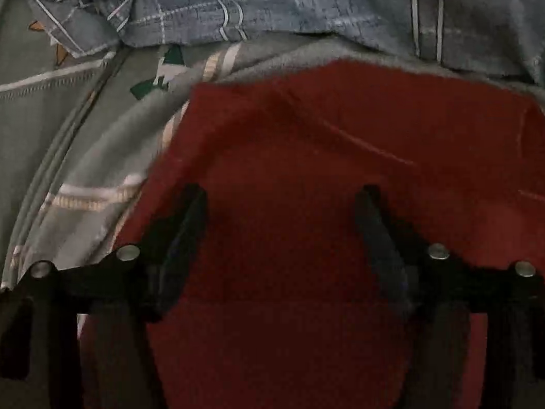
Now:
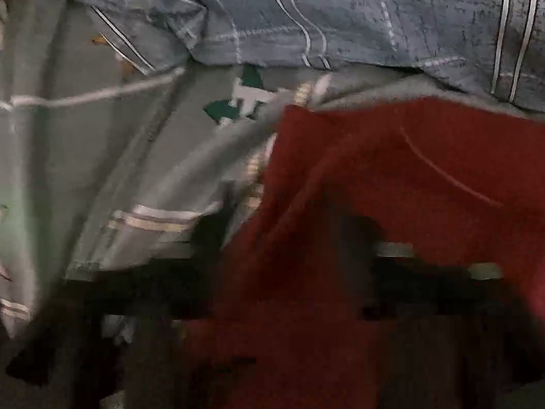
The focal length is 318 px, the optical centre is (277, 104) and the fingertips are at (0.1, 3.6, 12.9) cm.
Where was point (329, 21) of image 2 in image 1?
out of view
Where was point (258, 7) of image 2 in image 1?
out of view
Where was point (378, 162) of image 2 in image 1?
[286, 130]
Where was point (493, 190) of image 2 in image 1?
[422, 155]
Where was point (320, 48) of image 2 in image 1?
[237, 20]
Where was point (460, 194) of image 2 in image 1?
[384, 162]
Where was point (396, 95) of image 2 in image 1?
[307, 59]
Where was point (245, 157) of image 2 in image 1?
[158, 128]
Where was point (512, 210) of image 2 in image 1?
[447, 176]
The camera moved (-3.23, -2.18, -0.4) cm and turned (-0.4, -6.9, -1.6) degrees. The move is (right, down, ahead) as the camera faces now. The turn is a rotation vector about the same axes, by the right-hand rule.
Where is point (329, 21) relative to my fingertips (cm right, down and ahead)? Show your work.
Match in image 1: out of view, so can't triangulate
Depth ≈ 19.8 cm
Right of the camera ≈ 3.4 cm
Down from the camera ≈ -5.3 cm
Offset = (right, down, depth) - fingertips = (3.4, -5.3, 19.8) - (0.1, 3.6, 12.9) = (3.3, -8.9, 6.9) cm
If I closed now, would that point be between the fingertips? no
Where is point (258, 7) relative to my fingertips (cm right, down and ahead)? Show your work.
Match in image 1: out of view, so can't triangulate
Depth ≈ 23.6 cm
Right of the camera ≈ -1.4 cm
Down from the camera ≈ -7.4 cm
Offset = (right, down, depth) - fingertips = (-1.4, -7.4, 23.6) - (0.1, 3.6, 12.9) = (-1.5, -11.0, 10.7) cm
If I closed now, would that point be between the fingertips? no
